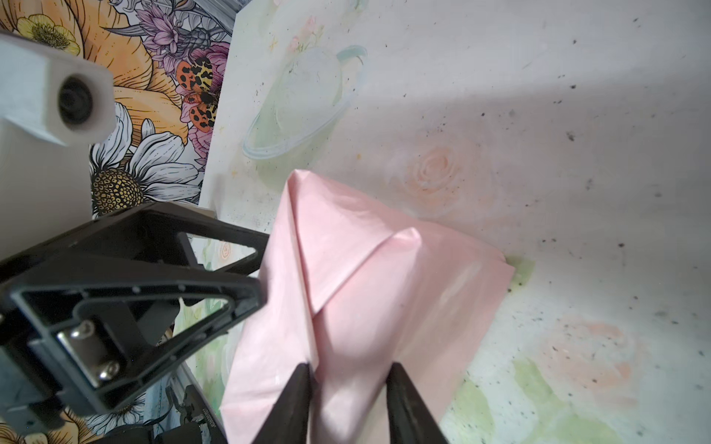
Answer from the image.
1. Please determine how far apart the point at (508, 177) and the point at (590, 35) are. In millimeters, please. Just the number.
91
2. Please verify whether the lens is less than 80 mm from the point at (508, 177). Yes or no?
no
3. Tell me by how much the point at (590, 35) is farther from the camera than the point at (289, 422). In millimeters, please. Just the number.
92
4. How far does the point at (345, 118) lie from the point of view of this shot? In millimeters, please. Just the number.
290
5. Report the depth value at the point at (608, 161). In millimeters, please. Just the number.
145
6. At what distance from the camera does the point at (240, 34) appear? In millimeters, please. Just the number.
526
